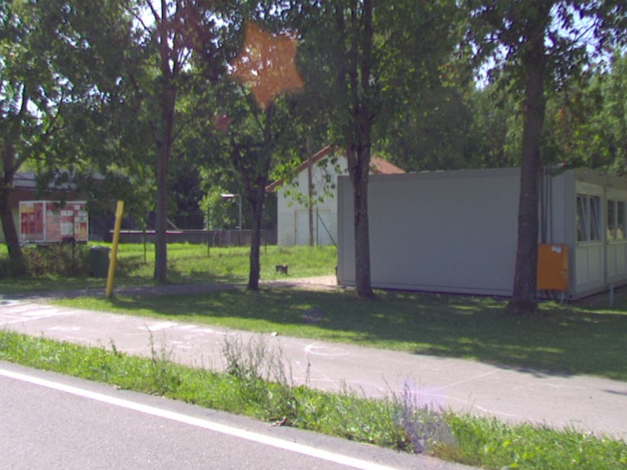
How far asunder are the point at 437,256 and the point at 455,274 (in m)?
0.61

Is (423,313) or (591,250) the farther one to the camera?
(591,250)

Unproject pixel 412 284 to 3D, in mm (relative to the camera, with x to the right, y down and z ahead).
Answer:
(2441, 1198, 17968)

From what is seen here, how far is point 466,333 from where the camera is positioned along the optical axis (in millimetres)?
10435

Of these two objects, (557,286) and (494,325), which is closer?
(494,325)

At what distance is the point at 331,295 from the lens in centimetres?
1636

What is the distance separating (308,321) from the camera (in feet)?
36.6

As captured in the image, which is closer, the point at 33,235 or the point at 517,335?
the point at 517,335

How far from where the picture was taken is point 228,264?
27.4 m

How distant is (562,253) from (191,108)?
419 inches

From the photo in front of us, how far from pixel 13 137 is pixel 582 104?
52.9 feet

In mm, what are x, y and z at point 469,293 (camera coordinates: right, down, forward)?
(3657, 1319, 17141)

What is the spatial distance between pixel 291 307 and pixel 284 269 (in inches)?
544

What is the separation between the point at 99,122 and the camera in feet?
54.2

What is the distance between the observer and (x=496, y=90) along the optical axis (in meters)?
12.2

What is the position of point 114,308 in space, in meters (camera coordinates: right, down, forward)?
(-3.46, 1.24, 12.12)

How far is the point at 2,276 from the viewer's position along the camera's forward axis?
23442 millimetres

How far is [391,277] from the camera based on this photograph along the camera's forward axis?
18.3m

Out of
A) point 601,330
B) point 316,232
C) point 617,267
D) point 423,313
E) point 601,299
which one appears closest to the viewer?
point 601,330

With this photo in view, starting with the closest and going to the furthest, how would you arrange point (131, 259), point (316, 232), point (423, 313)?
point (423, 313) < point (131, 259) < point (316, 232)

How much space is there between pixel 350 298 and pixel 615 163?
240 inches

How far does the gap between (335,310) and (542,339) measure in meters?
4.29

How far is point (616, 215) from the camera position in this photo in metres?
19.5
